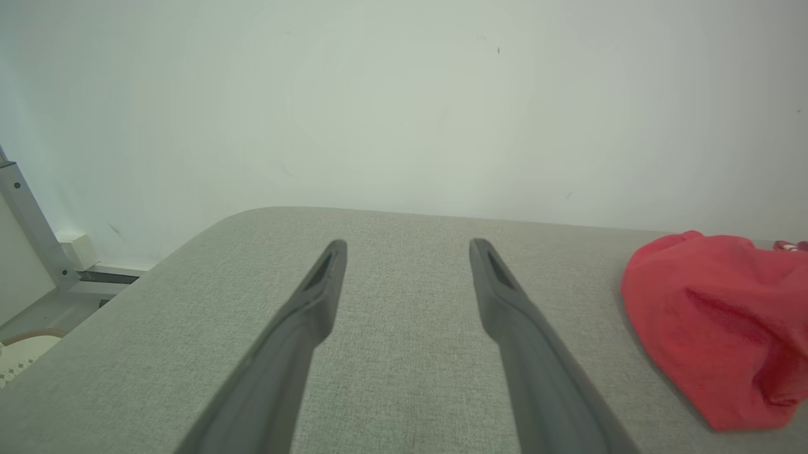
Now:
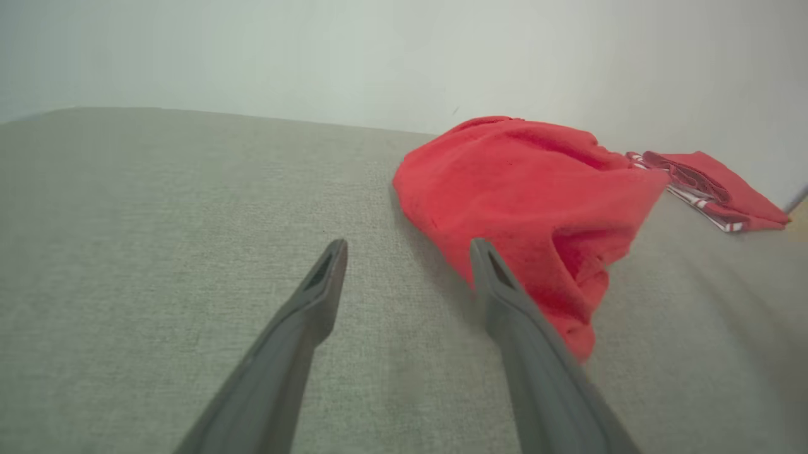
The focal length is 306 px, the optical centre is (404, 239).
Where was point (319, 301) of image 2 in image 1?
on the gripper
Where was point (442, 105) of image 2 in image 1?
[557, 191]
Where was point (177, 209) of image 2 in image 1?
[371, 311]
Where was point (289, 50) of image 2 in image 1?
[420, 153]
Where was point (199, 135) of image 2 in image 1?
[366, 237]
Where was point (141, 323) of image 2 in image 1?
[368, 420]
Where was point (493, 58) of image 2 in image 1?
[611, 147]
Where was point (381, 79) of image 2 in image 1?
[499, 172]
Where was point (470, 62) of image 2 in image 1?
[586, 152]
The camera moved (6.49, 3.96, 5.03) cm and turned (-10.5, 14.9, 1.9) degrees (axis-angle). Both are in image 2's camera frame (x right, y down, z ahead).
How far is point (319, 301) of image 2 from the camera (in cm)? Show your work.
In image 1: it moves with the camera, so can't triangulate
Depth by eye ≈ 8.1 cm
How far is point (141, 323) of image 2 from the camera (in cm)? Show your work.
In image 1: (368, 420)
Lens distortion: too large to triangulate
Depth by eye ≈ 15.4 cm
